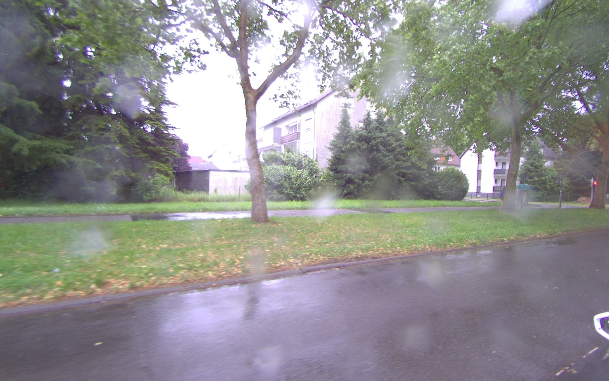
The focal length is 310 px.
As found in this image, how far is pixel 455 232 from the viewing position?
924 centimetres

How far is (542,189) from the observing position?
47.6 metres

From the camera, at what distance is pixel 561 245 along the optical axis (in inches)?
346

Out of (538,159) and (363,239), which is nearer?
(363,239)

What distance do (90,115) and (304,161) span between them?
16013 mm

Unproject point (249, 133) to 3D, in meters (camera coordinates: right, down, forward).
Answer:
(-1.72, -1.71, 9.33)

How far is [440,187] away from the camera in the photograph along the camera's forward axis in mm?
36607

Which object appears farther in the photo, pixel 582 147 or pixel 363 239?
pixel 582 147

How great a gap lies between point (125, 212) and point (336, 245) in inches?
346

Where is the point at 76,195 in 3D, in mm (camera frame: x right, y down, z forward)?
(-14978, 185, 20338)

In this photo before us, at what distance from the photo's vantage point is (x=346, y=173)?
30907mm

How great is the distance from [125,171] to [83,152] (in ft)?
7.40

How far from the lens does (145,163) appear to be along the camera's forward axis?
19332 mm

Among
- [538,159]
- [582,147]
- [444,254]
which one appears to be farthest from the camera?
[582,147]

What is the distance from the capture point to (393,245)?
7.44 metres

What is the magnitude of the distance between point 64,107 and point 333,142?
71.1 feet

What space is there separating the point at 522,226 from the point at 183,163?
169 feet

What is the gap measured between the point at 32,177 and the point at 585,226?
2776cm

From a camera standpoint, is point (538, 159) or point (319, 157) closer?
point (319, 157)

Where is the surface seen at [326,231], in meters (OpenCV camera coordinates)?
(0.58, 1.06, 8.91)

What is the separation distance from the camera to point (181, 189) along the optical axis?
26.9 metres

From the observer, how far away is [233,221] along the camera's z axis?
31.4ft

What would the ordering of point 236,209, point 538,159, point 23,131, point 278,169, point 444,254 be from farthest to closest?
point 538,159
point 278,169
point 23,131
point 236,209
point 444,254
